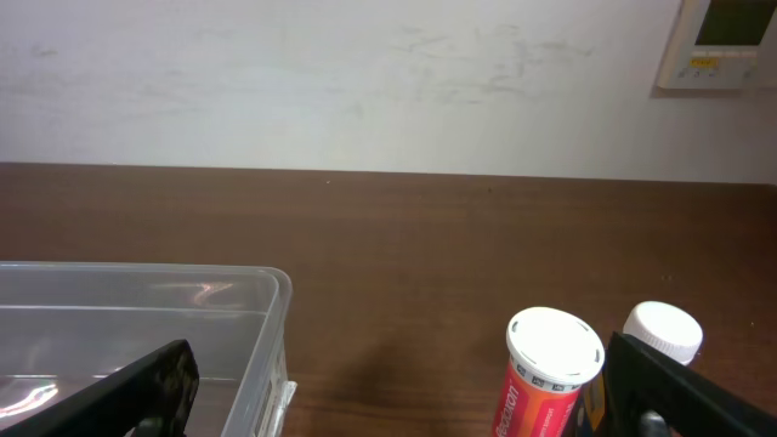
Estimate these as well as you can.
If this photo were printed on thin paper and viewed from the back against a light, which side would the container at (90, 315) be on, left or right?
right
Gripper shoves the bottle at (659, 323) sideways, camera view: which way does it go, left or right?
right
To keep clear of the bottle at (659, 323), which way should the gripper head, left or right, from the camera's view?
left
